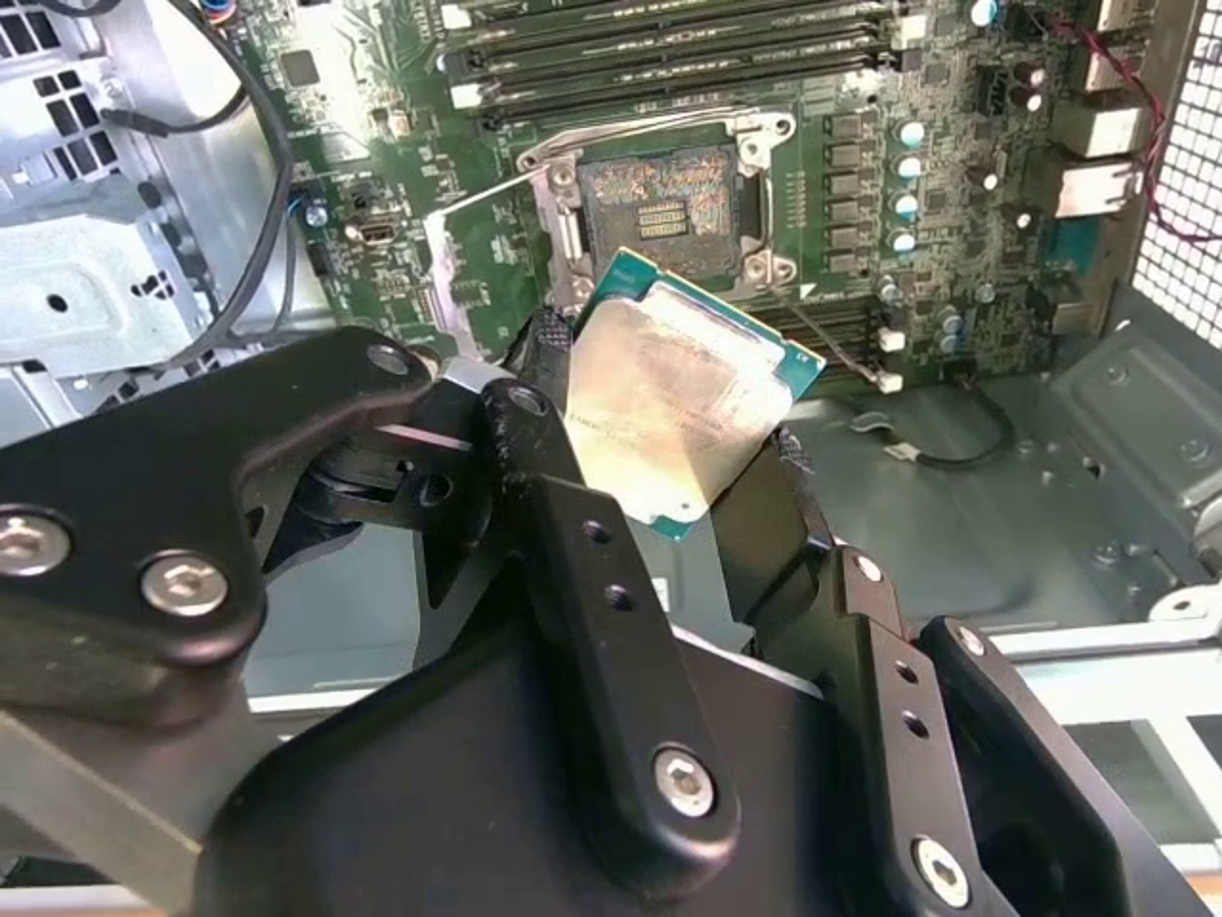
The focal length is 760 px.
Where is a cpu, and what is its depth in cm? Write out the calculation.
Location: (667, 411)
Opposite edges: (572, 347), (755, 453)
Size in pixels = sqrt((755 - 572)^2 + (453 - 347)^2) = 211 px
Actual size: about 4.2 cm
Distance = focal length * actual size / size in pixels = 760 * 4.2 / 211 = 15.1 cm
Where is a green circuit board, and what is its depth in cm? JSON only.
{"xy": [860, 117], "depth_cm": 26.9}
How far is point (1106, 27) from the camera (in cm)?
24.1
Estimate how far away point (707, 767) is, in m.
0.064
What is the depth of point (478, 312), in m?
0.319
